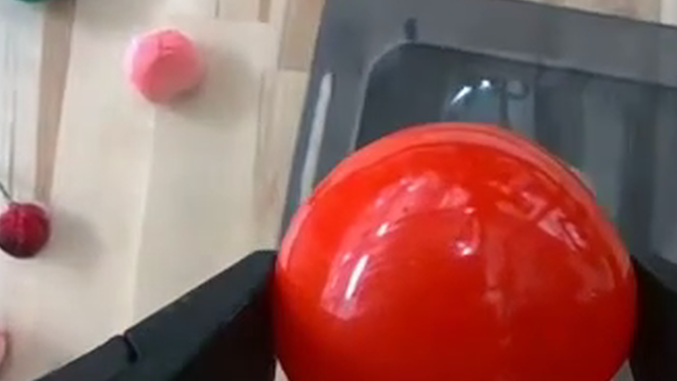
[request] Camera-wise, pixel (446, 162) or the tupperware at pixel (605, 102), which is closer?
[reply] pixel (446, 162)
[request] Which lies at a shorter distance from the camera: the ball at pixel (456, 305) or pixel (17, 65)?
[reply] ball at pixel (456, 305)
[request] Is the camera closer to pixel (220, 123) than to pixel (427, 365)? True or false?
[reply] false
